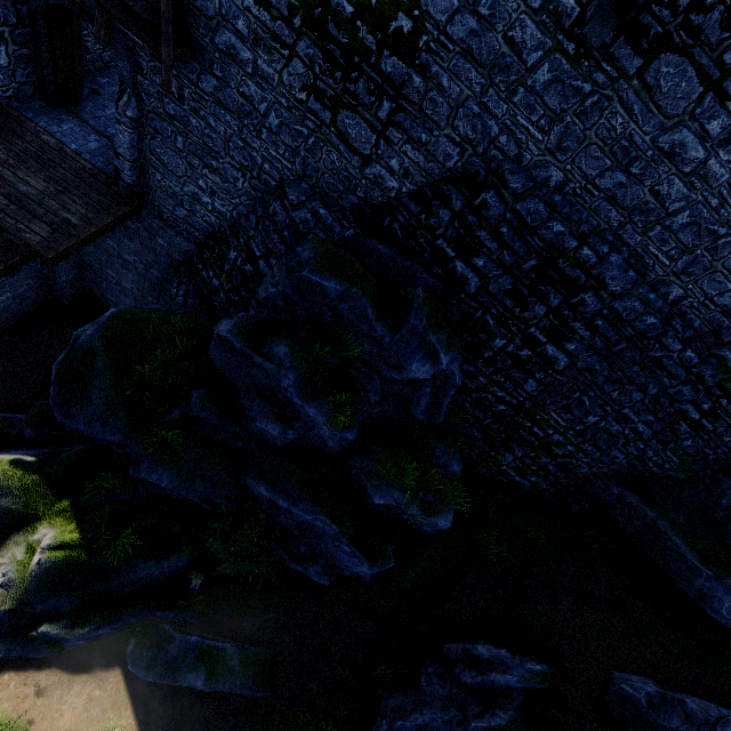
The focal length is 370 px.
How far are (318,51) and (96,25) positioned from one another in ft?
12.6

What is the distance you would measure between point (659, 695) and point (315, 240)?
1188 centimetres

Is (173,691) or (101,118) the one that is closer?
(173,691)

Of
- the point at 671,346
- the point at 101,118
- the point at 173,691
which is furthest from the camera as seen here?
the point at 101,118

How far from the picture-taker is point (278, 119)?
7422 mm

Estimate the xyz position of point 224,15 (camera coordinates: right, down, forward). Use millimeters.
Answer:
(-2492, -6185, 6457)

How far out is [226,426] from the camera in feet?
29.1

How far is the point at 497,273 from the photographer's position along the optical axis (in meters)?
7.75

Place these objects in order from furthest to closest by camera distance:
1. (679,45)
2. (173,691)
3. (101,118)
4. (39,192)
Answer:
1. (101,118)
2. (173,691)
3. (39,192)
4. (679,45)

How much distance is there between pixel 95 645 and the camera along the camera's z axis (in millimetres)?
9406

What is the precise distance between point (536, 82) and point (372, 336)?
16.2 feet

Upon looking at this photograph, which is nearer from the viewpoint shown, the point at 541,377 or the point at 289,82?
the point at 289,82

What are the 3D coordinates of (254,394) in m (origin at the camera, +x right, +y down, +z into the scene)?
(-2.55, 0.67, 8.36)

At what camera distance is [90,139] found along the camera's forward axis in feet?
32.4

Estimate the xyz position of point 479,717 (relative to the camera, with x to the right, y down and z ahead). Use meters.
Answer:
(2.66, 8.25, 8.56)

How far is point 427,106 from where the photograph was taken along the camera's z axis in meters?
6.47

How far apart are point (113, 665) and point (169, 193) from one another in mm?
12351

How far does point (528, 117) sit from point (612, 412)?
7.24 meters

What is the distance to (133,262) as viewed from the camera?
11867 millimetres

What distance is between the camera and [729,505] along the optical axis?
30.5 feet

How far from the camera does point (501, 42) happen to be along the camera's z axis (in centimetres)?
560

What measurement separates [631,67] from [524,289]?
12.3 ft
